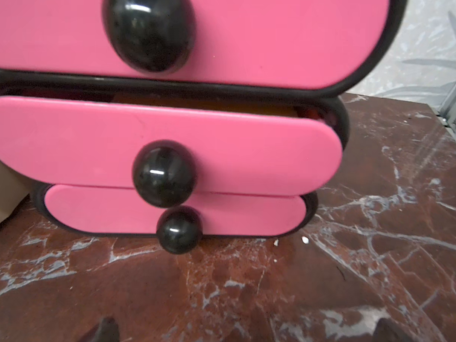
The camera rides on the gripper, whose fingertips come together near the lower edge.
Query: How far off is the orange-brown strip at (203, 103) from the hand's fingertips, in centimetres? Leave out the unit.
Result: 9.0
